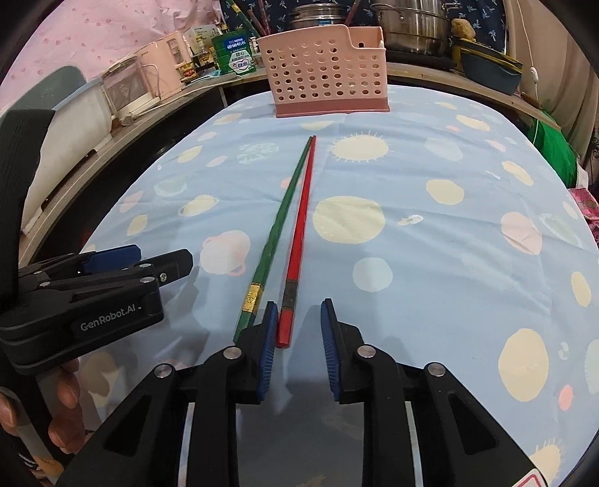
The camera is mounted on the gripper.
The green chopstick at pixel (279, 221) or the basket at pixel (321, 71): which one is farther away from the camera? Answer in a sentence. Of the green chopstick at pixel (279, 221) and the basket at pixel (321, 71), the camera is farther from the basket.
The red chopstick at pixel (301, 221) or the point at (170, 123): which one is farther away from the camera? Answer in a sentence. Of the red chopstick at pixel (301, 221) and the point at (170, 123), the camera is farther from the point at (170, 123).
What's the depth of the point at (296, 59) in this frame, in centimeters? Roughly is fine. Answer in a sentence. The estimated depth of the point at (296, 59) from the camera is 25 cm.
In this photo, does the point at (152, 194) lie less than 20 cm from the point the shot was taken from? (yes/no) No
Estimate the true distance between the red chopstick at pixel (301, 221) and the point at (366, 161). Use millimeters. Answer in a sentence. The straight-line distance between the red chopstick at pixel (301, 221) and the point at (366, 161) is 98 mm.
